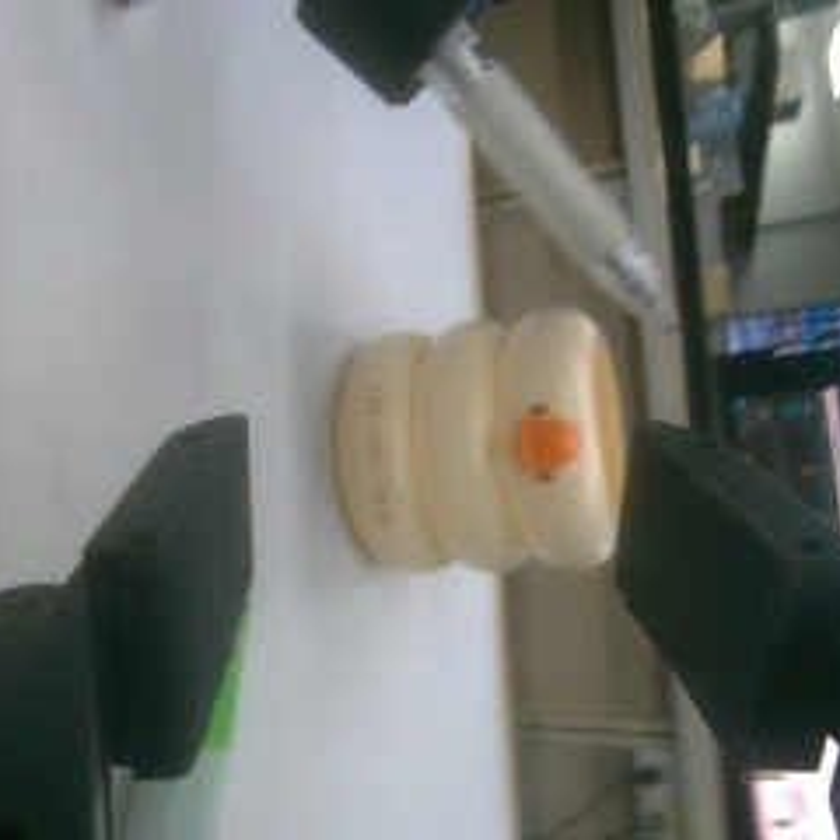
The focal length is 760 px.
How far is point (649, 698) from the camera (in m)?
1.571
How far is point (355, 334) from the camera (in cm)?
32.8
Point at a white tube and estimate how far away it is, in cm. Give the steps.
Position in the image: (505, 124)
Edge pixels: (531, 201), (577, 164)
Span in pixels = sqrt((577 - 531)^2 + (201 - 164)^2) = 59 px
Actual span ≈ 1.0 cm
Depth = focal length * actual span / span in pixels = 760 * 1.0 / 59 = 12.9 cm
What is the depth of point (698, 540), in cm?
8.3
